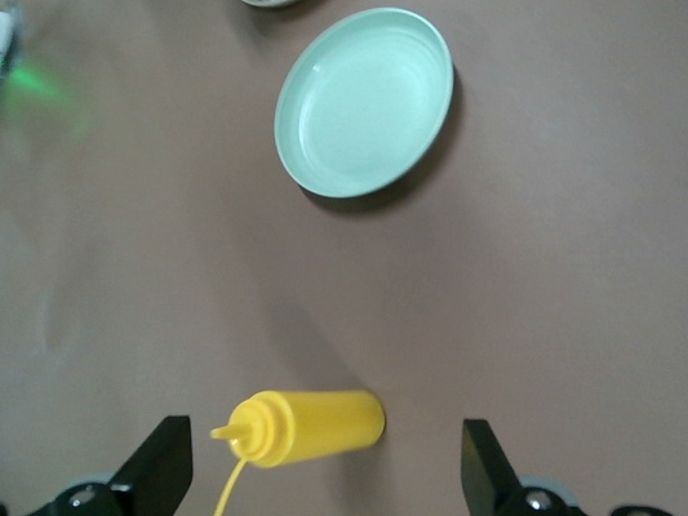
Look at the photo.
the depth at point (573, 174)? Report lengths in cm. Answer in JSON.
Answer:
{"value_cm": 39}
Order point (515, 372) and point (106, 345) by distance to the camera: which is closest? Answer in JSON.
Answer:
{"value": "point (515, 372)"}
Nearer to camera: point (411, 452), or point (83, 408)? Answer in JSON.
Answer:
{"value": "point (411, 452)"}
From where the camera stands, is point (449, 243) or point (10, 167) closer? Answer in JSON.
Answer:
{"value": "point (449, 243)"}
If you stretched a string from point (83, 408) straight to point (449, 243), how long would it be? Report lengths in cm. Answer in JSON.
Answer:
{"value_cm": 52}
